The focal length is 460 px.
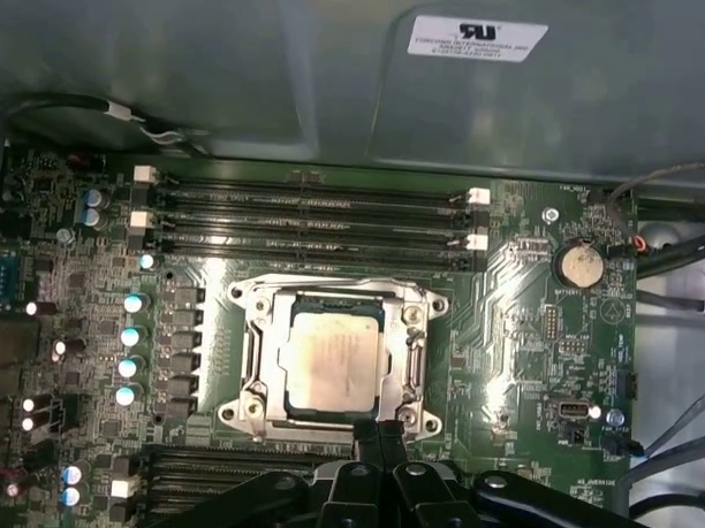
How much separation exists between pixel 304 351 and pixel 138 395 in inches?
3.12

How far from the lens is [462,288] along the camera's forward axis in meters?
0.216

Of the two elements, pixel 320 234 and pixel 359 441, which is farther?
pixel 320 234

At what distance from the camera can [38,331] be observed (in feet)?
0.678

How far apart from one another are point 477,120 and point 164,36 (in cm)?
10.2

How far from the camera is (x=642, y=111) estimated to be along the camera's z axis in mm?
141

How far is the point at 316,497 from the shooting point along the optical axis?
4.30 inches

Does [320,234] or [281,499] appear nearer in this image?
[281,499]

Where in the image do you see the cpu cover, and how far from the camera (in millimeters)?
(340, 358), 204 millimeters

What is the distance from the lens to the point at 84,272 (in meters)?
0.210

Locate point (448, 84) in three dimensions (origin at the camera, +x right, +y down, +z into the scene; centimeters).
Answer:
(2.8, -5.2, 13.3)

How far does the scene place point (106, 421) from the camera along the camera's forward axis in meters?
0.206

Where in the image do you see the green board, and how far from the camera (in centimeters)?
(524,316), 21.7 centimeters

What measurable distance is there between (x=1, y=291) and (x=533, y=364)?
247 mm

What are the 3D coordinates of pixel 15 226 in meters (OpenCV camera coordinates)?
(-0.150, -0.017, 0.201)

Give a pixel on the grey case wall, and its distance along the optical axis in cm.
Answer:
(328, 63), 12.6 cm

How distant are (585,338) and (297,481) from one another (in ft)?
0.545

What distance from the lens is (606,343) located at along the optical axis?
21.8 centimetres

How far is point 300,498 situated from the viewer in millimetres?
104

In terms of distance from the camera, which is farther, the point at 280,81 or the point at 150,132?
the point at 150,132
